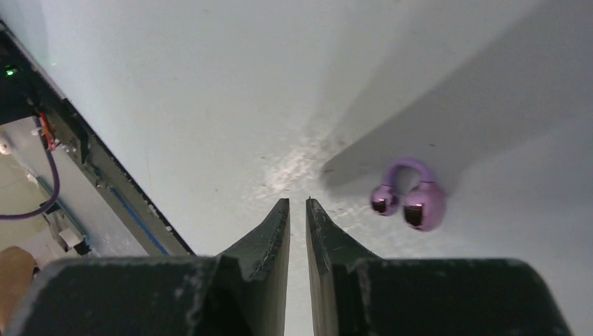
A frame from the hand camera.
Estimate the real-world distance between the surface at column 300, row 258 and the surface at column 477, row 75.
The distance is about 145 mm.
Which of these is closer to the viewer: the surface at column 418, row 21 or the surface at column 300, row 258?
The surface at column 418, row 21 is closer to the camera.
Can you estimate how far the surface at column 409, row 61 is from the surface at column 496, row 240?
Roughly 73 mm.
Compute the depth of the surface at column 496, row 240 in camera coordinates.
Somewhere near 110 mm.
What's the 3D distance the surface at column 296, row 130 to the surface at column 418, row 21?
Looks like 69 mm.
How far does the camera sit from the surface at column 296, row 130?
143 mm or so.
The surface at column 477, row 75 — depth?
It's roughly 89 mm from the lens.
